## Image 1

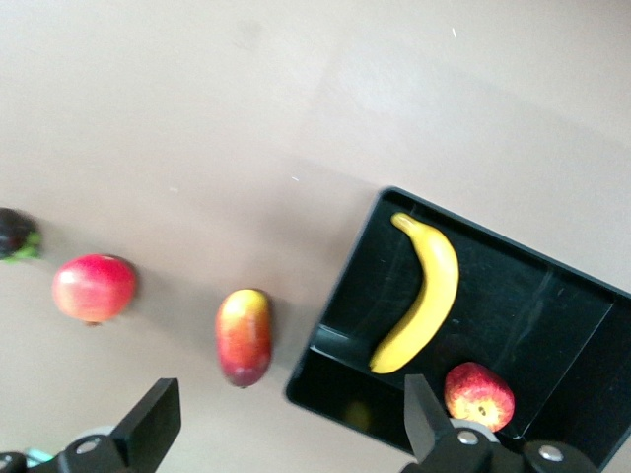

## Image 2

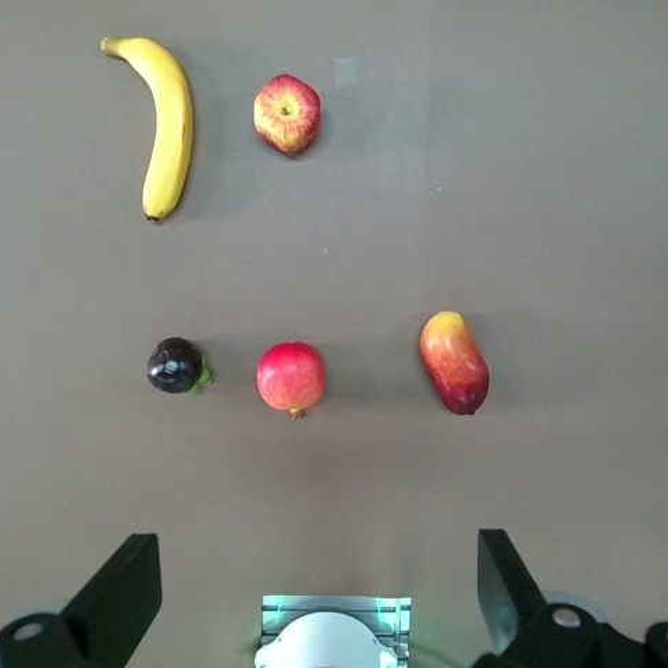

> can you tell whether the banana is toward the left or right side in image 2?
left
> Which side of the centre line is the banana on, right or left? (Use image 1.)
right
